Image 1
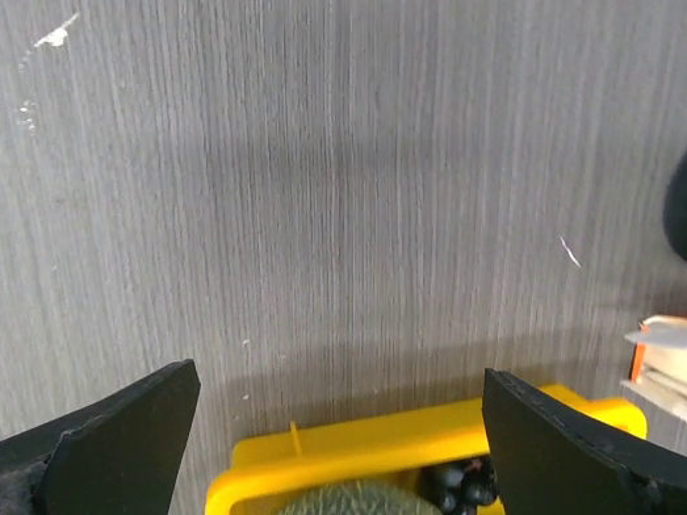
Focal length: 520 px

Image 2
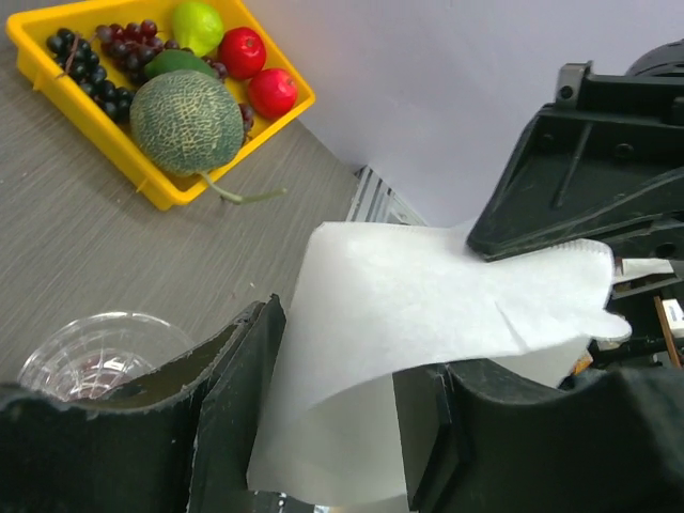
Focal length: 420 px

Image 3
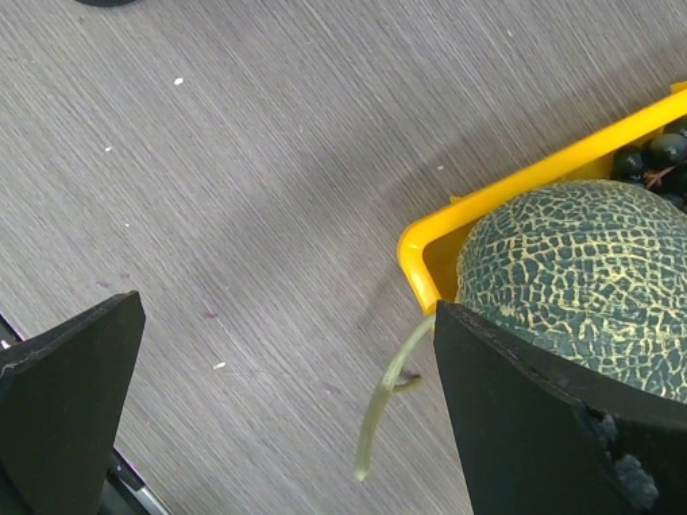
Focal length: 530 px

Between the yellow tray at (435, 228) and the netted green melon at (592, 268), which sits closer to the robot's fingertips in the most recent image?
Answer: netted green melon
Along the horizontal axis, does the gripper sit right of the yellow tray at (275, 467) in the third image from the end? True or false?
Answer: true
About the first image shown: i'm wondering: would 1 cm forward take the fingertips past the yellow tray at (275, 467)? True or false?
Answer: false
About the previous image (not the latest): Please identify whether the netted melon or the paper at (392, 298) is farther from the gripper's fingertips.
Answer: netted melon
